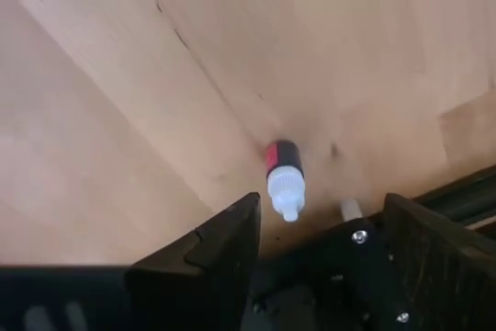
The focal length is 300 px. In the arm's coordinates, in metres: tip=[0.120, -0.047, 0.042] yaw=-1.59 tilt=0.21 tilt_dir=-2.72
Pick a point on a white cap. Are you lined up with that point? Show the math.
White cap: at (287, 187)
Spot straight below the gripper: (304, 145)
Offset right in the picture ≈ -0.011 m
Offset up in the picture ≈ -0.003 m
Picture right, in the arm's axes = (cos(yaw), sin(yaw)) = (cos(-1.59), sin(-1.59)) = (-0.019, -1.000)
Picture up, in the arm's axes = (-sin(yaw), cos(yaw)) = (1.000, -0.019)
Move = offset right × picture right + offset up × picture up = -0.011 × (-0.019, -1.000) + (-0.003) × (1.000, -0.019) = (-0.003, 0.011) m
New position = tip + move = (0.120, -0.047) + (-0.003, 0.011) = (0.117, -0.036) m
Length of the move = √((-0.003)² + 0.011²) = 0.011 m
Lined up (within 0.02 m)? 0.011 < 0.02, so yes
